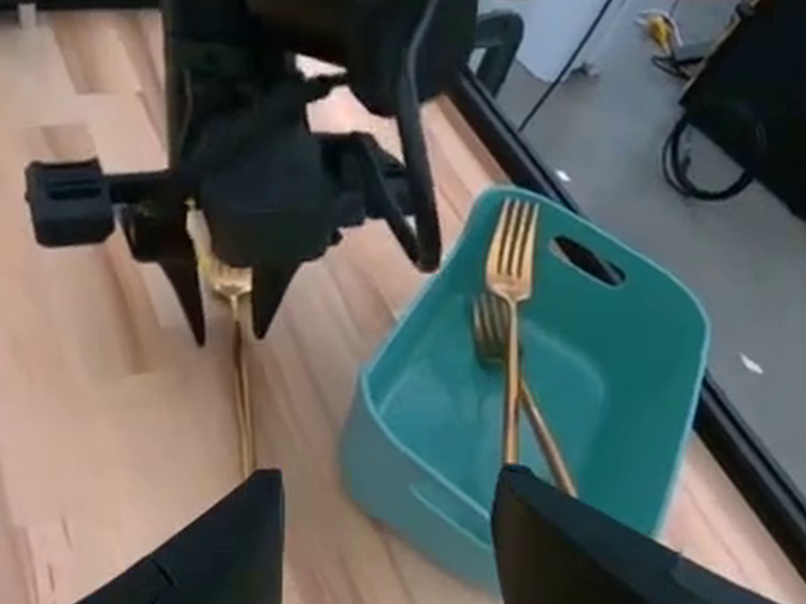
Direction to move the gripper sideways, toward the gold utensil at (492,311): right.
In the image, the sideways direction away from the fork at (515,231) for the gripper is left.
